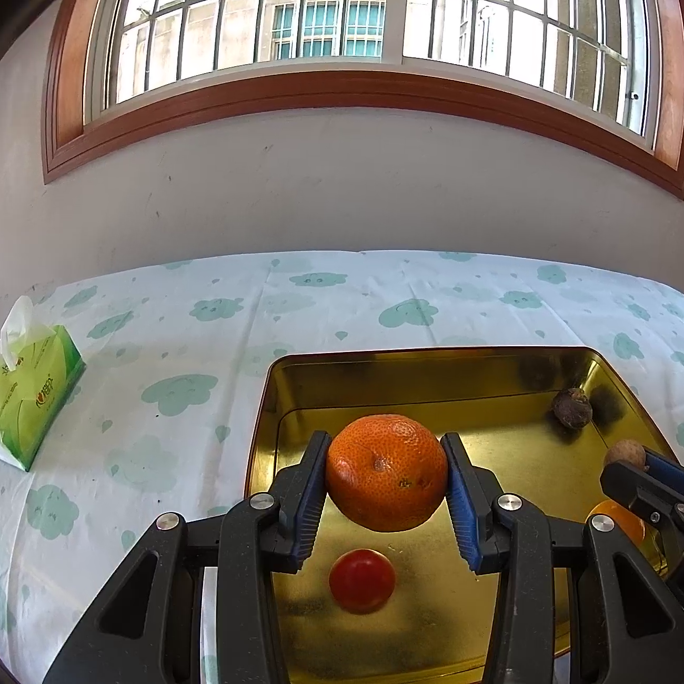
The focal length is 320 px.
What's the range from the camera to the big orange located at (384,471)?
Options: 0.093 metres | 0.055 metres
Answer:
0.093 metres
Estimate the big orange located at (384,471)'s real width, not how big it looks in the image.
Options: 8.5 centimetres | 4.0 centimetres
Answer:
4.0 centimetres
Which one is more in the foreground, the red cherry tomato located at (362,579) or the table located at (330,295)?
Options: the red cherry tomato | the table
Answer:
the red cherry tomato
